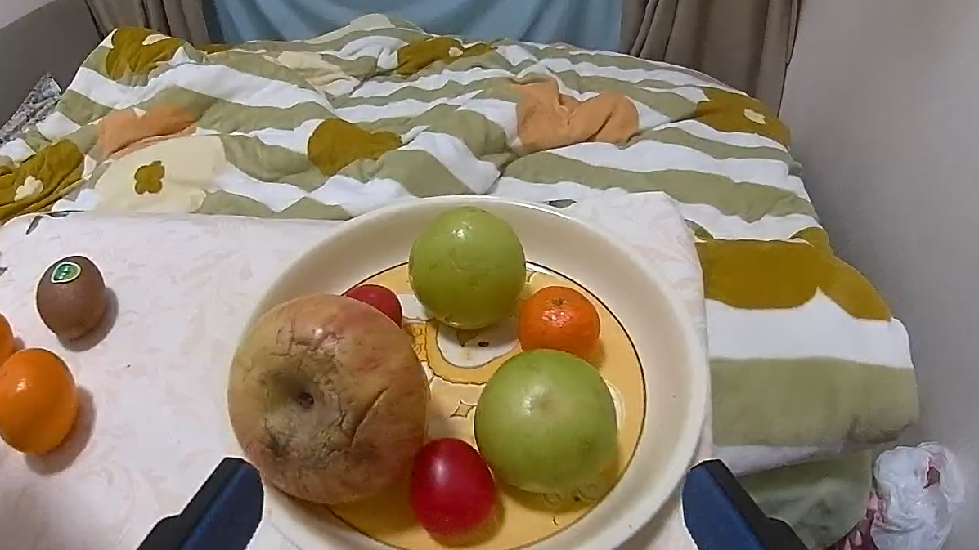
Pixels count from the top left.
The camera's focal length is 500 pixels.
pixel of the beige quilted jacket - No beige quilted jacket in this image
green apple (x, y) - [544, 405]
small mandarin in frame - Y
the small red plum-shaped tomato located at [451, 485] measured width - 0.03 m
